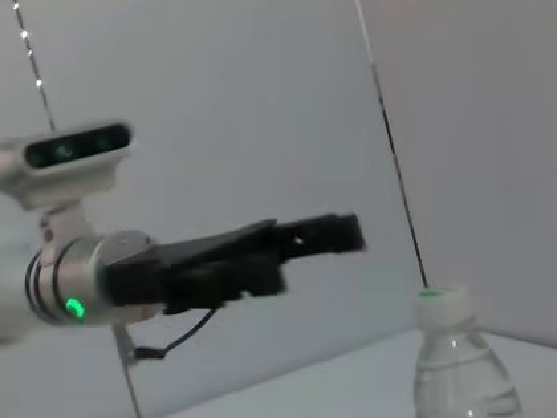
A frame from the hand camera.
### Camera-to-spot at pixel column 97, row 203 range? Answer in a sentence.
The depth is 917 millimeters.

### distance camera the spot at pixel column 305, row 341
Tell me briefly.
Somewhere near 1010 millimeters.

### Estimate how far from the lens the spot at pixel column 387, row 278 is. Tell me briefly.
Roughly 1049 millimeters from the viewpoint.

